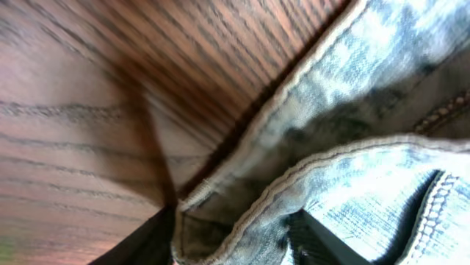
the denim @ 351,154 vertical misalignment, end effector frame - 1.3 inches up
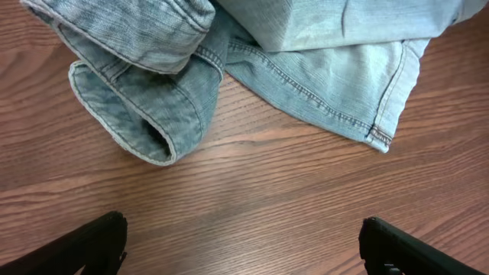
the denim @ 138,101 vertical misalignment, end effector frame - 0.5 inches up
